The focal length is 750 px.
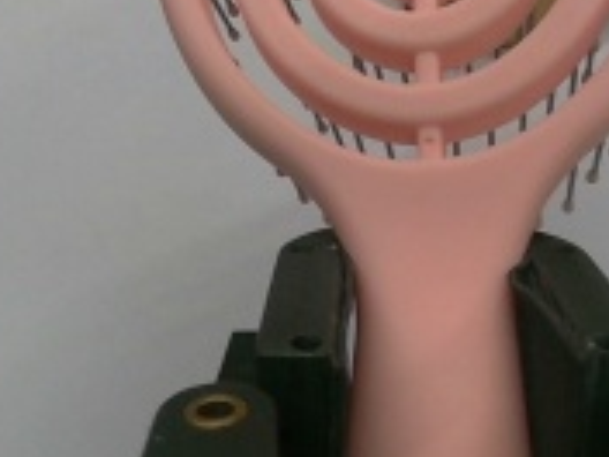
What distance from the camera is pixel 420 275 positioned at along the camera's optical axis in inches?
3.08

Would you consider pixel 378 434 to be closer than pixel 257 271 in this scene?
Yes

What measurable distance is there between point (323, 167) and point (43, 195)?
0.178 meters

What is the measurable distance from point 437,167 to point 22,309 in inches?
6.59

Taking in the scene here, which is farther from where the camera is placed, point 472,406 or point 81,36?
point 81,36

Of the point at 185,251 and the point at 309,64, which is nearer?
the point at 309,64

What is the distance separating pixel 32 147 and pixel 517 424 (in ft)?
0.704

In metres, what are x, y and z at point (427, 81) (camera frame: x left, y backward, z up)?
(-0.014, -0.084, 0.016)

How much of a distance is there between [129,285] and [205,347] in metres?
0.032

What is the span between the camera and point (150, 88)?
0.264 metres

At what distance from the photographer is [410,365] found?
7.6 centimetres

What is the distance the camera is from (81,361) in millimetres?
205

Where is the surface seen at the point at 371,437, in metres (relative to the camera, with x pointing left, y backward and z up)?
(-0.007, -0.077, -0.022)

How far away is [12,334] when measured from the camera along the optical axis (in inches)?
8.34

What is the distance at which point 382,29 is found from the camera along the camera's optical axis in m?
0.084

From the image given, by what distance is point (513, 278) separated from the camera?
0.077 m

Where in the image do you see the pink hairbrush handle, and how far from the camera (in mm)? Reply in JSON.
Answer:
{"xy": [441, 406], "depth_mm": 75}

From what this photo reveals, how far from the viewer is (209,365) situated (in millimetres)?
201
